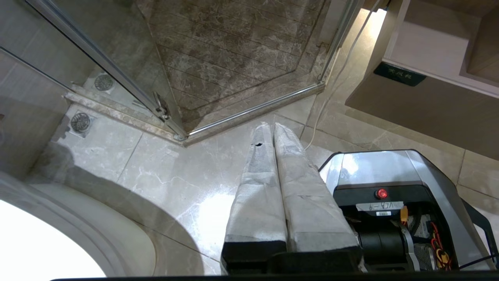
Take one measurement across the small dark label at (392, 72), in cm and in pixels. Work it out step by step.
Real span ≈ 9.5 cm
Endpoints: (376, 67), (421, 81)
Span in the image = √((421 - 376)² + (81 - 67)²) = 47 px
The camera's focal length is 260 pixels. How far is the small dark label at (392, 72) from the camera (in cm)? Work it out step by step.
Distance = focal length × real span / span in the image = 260 × 9.5 / 47 = 52.6 cm
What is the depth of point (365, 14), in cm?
106.2
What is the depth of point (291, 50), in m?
1.032
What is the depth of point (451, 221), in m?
0.655
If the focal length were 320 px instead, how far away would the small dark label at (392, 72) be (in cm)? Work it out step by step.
Distance = focal length × real span / span in the image = 320 × 9.5 / 47 = 64.7 cm
